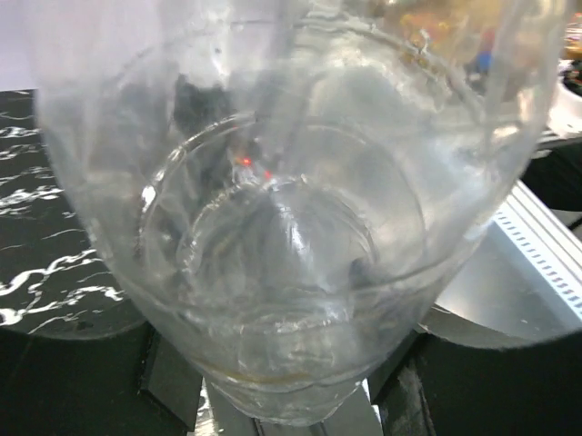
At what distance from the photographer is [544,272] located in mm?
538

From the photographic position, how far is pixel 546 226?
1.966ft

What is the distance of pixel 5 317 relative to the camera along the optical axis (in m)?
0.383

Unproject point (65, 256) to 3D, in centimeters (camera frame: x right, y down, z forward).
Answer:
(-28.4, 4.4, 43.8)

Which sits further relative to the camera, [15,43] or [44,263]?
[15,43]

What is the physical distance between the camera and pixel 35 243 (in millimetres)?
442

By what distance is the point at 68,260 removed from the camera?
43.5 centimetres

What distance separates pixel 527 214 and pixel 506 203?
39 mm

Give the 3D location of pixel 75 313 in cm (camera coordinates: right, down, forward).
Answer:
(-24.6, 10.5, 39.7)

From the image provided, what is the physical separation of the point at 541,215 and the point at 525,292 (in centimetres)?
18.0

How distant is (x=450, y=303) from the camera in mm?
485

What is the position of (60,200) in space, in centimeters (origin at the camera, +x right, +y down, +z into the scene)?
(-32.2, -2.9, 48.8)

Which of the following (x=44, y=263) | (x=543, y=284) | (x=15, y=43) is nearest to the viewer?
(x=44, y=263)

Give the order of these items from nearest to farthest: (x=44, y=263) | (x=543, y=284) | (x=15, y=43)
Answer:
(x=44, y=263)
(x=543, y=284)
(x=15, y=43)

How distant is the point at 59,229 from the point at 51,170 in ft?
0.381

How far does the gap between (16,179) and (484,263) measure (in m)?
0.696

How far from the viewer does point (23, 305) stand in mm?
394

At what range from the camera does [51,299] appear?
0.403 meters

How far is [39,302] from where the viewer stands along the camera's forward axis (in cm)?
39.8

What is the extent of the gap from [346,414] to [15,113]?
674mm

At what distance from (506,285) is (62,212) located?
2.094 feet
